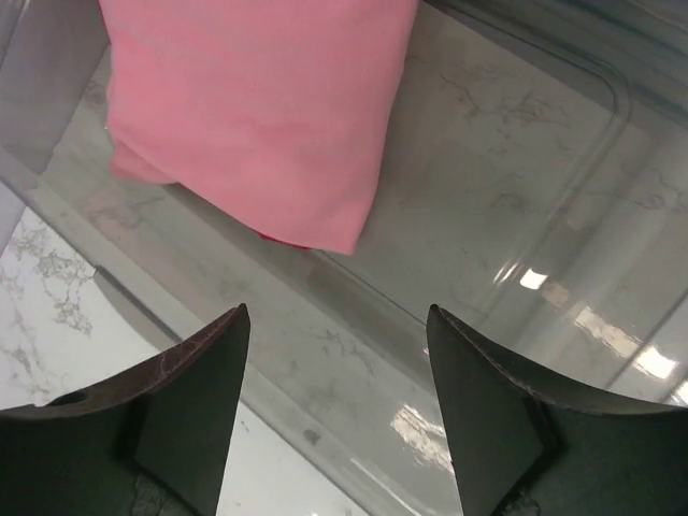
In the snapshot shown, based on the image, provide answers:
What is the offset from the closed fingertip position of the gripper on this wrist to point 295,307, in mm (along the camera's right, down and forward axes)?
(-31, 14, 151)

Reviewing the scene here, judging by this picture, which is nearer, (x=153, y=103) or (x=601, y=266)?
(x=601, y=266)

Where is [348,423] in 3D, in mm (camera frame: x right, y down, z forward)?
(5, 112, 287)

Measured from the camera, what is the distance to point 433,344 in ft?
0.461

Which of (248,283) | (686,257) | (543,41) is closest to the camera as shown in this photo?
(686,257)

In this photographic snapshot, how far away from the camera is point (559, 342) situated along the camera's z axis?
0.792ft

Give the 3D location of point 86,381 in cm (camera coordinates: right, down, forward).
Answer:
(-22.8, 10.9, 37.2)

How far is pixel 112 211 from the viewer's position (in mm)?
359

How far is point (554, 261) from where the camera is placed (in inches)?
9.51

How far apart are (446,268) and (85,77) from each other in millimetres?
336

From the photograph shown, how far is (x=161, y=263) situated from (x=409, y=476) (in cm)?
24.5

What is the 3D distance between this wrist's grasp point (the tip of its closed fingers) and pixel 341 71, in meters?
0.119

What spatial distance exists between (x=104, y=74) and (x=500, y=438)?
40.7 cm

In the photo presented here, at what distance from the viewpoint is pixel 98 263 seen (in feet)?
0.792

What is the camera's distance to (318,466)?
0.295 meters

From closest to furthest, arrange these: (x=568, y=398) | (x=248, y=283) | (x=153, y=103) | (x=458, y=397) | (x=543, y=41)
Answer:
1. (x=568, y=398)
2. (x=458, y=397)
3. (x=543, y=41)
4. (x=153, y=103)
5. (x=248, y=283)

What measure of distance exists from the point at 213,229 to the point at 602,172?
0.860 ft

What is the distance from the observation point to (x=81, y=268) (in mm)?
373

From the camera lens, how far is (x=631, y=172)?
0.228 m

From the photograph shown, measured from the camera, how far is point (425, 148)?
10.48 inches

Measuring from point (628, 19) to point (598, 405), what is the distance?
0.772ft

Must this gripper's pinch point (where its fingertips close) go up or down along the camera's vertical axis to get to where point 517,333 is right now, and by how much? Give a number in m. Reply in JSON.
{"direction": "down", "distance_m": 0.024}

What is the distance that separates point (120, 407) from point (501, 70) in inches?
10.39

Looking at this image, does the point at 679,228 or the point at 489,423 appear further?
the point at 679,228

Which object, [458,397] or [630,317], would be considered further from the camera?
[630,317]

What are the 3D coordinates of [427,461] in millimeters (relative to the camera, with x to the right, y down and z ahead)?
(55, 130, 269)

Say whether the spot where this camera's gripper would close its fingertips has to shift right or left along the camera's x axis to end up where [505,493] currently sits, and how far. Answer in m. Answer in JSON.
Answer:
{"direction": "right", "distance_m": 0.033}
